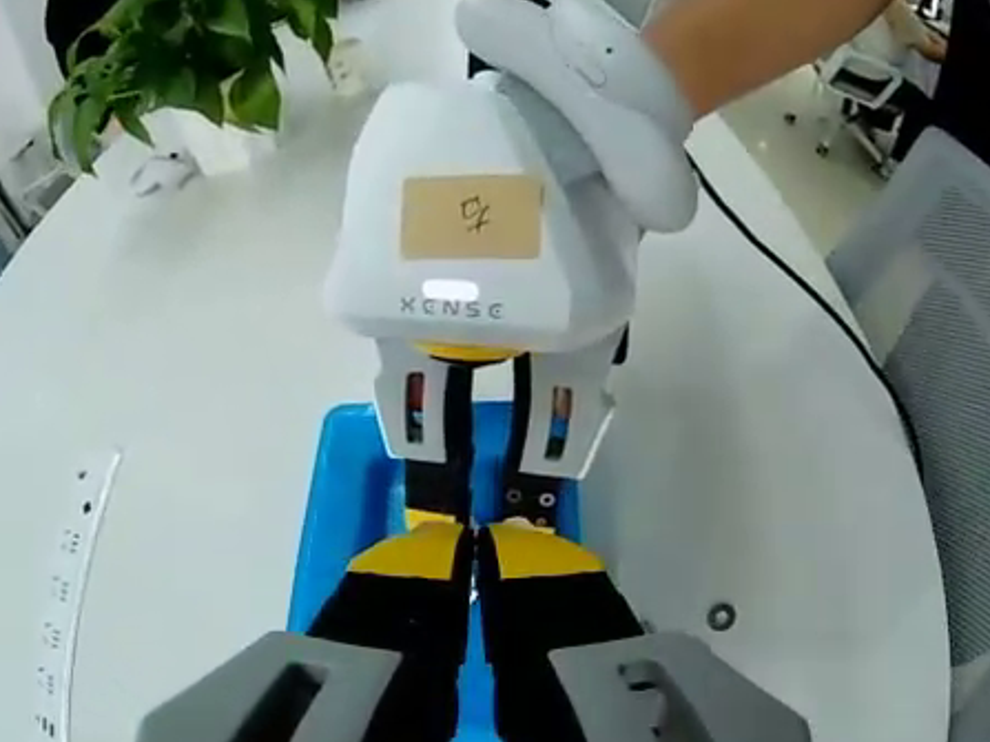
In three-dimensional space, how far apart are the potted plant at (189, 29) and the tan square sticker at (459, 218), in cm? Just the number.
45.0
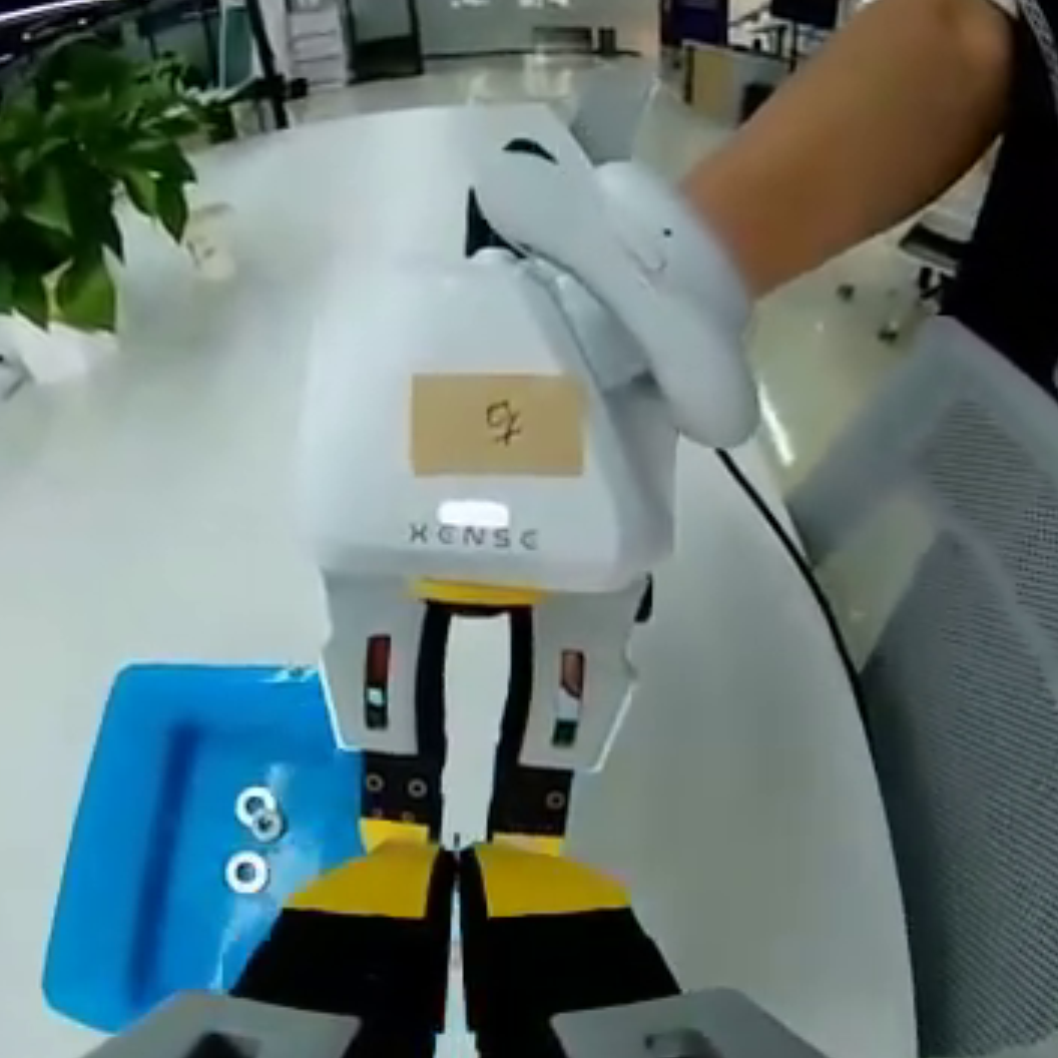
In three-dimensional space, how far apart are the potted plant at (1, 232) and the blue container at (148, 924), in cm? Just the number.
52.2
